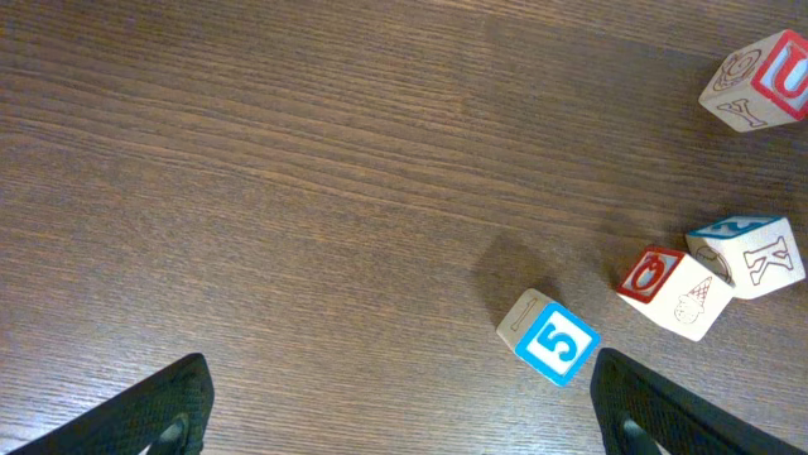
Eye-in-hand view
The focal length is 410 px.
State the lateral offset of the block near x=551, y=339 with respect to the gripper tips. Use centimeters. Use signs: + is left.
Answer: -6.7
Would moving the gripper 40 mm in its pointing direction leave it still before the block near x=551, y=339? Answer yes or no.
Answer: Yes.
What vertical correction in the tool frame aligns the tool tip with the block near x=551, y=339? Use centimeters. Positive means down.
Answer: 5.4
